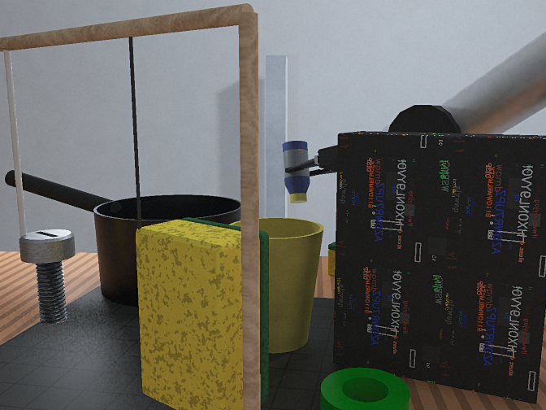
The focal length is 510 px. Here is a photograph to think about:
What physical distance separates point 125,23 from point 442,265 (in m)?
0.266

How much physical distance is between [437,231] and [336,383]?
0.130 meters

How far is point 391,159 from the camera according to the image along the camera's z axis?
374mm

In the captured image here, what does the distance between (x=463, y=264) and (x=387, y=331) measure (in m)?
0.081

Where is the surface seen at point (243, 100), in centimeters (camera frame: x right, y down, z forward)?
(-1.1, -4.1, 19.9)

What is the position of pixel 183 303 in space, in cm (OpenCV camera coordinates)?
(-4.1, 4.6, 24.0)

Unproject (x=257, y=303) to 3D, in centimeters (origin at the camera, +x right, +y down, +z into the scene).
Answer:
(-0.7, 4.1, 21.5)

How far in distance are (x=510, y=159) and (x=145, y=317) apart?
25.3 cm

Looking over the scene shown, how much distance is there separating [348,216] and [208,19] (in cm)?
22.5

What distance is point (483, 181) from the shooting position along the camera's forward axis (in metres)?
0.347

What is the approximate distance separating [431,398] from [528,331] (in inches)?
3.37

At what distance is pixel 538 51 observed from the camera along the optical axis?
0.593 m

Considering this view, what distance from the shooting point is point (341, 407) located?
12.78 inches

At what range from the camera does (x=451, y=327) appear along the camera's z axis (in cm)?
37.4

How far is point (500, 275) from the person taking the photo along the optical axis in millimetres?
352

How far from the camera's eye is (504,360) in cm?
36.0

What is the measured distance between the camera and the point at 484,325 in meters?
0.363

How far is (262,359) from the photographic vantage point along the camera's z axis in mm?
255
